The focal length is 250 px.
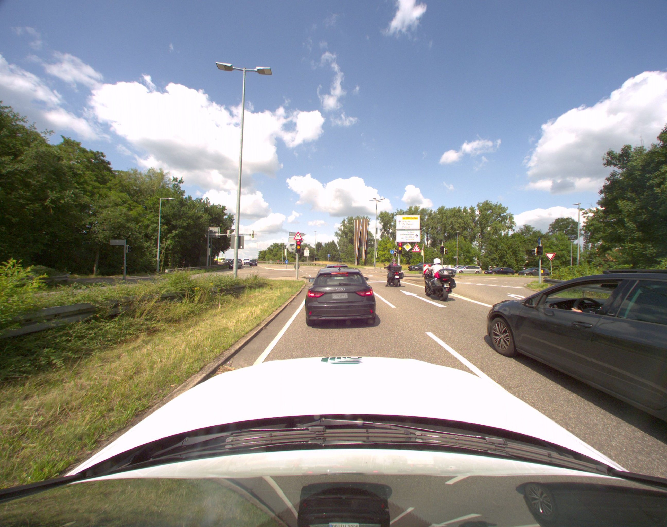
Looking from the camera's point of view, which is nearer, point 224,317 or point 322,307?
point 322,307

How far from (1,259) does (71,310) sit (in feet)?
56.8

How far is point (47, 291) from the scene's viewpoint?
3.49 metres

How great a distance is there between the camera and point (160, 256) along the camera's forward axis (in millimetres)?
31127

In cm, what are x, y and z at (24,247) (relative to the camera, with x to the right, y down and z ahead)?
(-1833, -85, 1457)

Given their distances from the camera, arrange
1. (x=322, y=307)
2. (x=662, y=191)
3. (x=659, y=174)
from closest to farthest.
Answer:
1. (x=322, y=307)
2. (x=662, y=191)
3. (x=659, y=174)

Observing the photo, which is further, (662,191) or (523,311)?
(662,191)

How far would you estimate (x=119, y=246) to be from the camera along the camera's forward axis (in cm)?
2407

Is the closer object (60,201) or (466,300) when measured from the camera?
(466,300)

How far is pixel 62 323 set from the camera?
11.8ft

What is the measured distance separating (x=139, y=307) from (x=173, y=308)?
0.89 m

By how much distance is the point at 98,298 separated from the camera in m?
4.12

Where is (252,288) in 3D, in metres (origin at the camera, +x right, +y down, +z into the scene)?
(-4.10, 1.23, 11.86)

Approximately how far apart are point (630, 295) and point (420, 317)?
181 inches

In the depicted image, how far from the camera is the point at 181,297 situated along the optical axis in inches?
254

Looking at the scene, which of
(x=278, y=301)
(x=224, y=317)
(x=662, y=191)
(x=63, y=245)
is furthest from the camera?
(x=63, y=245)

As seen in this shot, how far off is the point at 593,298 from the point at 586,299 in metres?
0.18

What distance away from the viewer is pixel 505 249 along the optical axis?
240ft

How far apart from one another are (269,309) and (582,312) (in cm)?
687

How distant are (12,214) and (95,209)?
328 inches

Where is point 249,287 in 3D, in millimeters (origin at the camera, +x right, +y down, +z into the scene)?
(-4169, 1182, 11793)

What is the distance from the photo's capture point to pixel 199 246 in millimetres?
41098

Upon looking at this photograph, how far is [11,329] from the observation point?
113 inches
